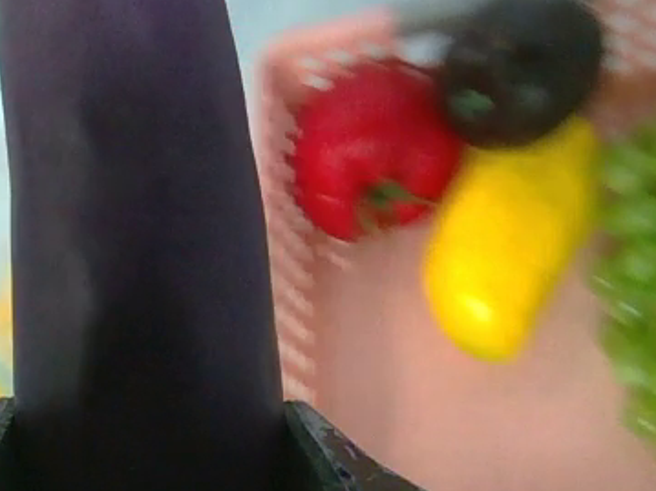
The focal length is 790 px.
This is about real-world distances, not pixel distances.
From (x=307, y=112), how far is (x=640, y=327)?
0.562 ft

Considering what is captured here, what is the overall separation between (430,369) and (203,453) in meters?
0.287

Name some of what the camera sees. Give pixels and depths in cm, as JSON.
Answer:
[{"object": "eggplant", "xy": [134, 212], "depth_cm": 11.1}]

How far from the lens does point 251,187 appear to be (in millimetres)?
126

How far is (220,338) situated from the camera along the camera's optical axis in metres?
0.117

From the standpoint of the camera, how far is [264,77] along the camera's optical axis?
382mm

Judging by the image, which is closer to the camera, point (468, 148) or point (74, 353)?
point (74, 353)

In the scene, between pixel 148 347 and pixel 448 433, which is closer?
pixel 148 347

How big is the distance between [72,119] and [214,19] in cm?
2.7

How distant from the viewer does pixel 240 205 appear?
122 mm

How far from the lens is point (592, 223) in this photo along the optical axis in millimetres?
376

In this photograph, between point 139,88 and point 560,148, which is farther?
point 560,148

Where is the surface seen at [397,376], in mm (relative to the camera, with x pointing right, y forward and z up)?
(32, 393, -64)

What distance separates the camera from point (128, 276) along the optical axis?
11.1 centimetres

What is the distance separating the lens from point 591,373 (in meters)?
0.376

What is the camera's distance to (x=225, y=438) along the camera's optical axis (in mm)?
116

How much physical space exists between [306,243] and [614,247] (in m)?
0.137

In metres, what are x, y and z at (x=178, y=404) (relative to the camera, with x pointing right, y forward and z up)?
(-0.022, 0.112, -0.023)
